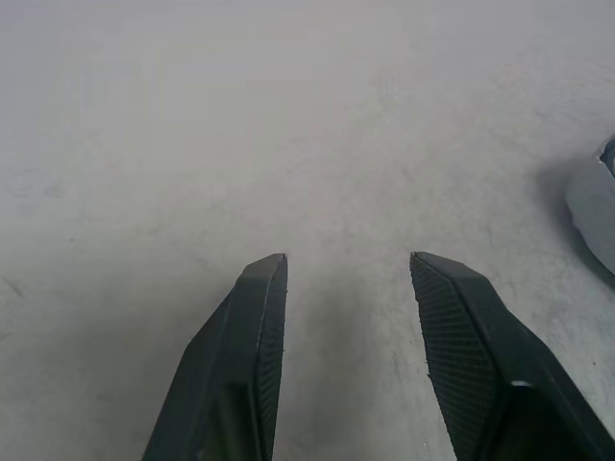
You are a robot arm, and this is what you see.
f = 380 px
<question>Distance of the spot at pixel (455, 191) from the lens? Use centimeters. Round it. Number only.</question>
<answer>14</answer>
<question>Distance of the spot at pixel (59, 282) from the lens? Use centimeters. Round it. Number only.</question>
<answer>11</answer>
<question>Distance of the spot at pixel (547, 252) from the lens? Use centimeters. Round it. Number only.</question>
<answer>13</answer>
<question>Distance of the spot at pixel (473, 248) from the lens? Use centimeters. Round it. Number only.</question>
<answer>13</answer>
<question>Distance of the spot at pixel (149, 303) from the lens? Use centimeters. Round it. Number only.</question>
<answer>11</answer>
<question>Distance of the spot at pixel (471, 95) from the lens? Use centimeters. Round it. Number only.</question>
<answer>19</answer>
